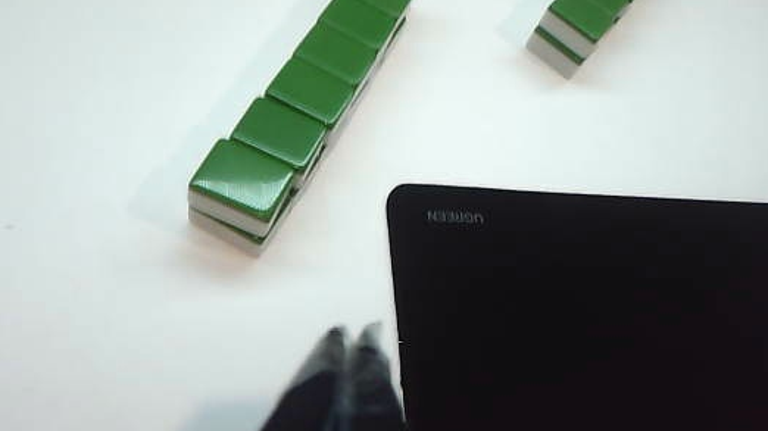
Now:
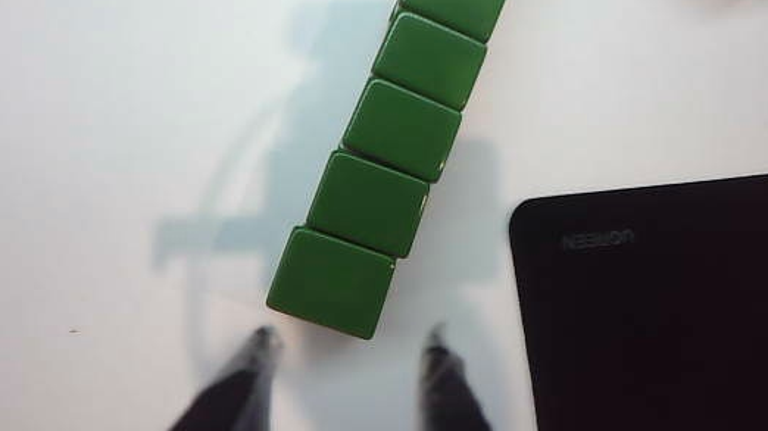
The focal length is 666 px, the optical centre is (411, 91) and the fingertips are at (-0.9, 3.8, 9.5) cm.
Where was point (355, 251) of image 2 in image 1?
[264, 158]
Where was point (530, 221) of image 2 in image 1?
[403, 200]
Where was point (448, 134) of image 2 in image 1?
[344, 95]
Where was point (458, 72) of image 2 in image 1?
[355, 60]
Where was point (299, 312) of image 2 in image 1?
[213, 192]
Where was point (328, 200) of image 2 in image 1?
[248, 125]
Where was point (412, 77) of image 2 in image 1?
[322, 59]
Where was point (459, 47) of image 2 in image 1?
[357, 46]
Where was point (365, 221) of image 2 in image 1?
[275, 141]
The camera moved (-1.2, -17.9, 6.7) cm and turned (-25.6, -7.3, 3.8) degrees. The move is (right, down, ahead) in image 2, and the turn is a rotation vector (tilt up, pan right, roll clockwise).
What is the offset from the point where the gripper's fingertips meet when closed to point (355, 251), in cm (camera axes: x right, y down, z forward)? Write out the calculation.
Same point in image 1: (264, 158)
Lens distortion: small
Corrected for the turn = (264, 158) rotated by (25.6, 7.3, -3.8) degrees = (341, -141)
Shift in y = -141 − 251 = -392 px
Pixels from centre = -141 − 91 = -232 px
Depth = (focal length × move down − pixels from centre × move ahead) / shift = (666 × (-17.9) − (-232) × 6.7) / (-392) = (-11921.4 − (-1554.4)) / (-392) = -10367 / (-392) = 26.4 cm
Right of the camera = (x − centre x) × depth / focal length = (355 − 411) × 26.4 / 666 = -2.2 cm
Down from the camera = (y − centre y) × depth / focal length = (251 − 91) × 26.4 / 666 = 6.3 cm
Offset = (right, down, depth) − fingertips = (-2.2, 6.3, 26.4) − (-0.9, 3.8, 9.5) = (-1.3, 2.5, 16.9) cm
Between the fingers? no
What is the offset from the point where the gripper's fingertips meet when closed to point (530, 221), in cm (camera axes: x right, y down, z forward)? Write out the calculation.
Same point in image 1: (403, 200)
Lens distortion: small
Corrected for the turn = (403, 200) rotated by (25.6, 7.3, -3.8) degrees = (488, -107)
Shift in y = -107 − 221 = -328 px
Pixels from centre = -107 − 91 = -198 px
Depth = (focal length × move down − pixels from centre × move ahead) / shift = (666 × (-17.9) − (-198) × 6.7) / (-328) = (-11921.4 − (-1326.6)) / (-328) = -10594.8 / (-328) = 32.3 cm
Right of the camera = (x − centre x) × depth / focal length = (530 − 411) × 32.3 / 666 = 5.8 cm
Down from the camera = (y − centre y) × depth / focal length = (221 − 91) × 32.3 / 666 = 6.3 cm
Offset = (right, down, depth) − fingertips = (5.8, 6.3, 32.3) − (-0.9, 3.8, 9.5) = (6.7, 2.5, 22.8) cm
Between the fingers? no
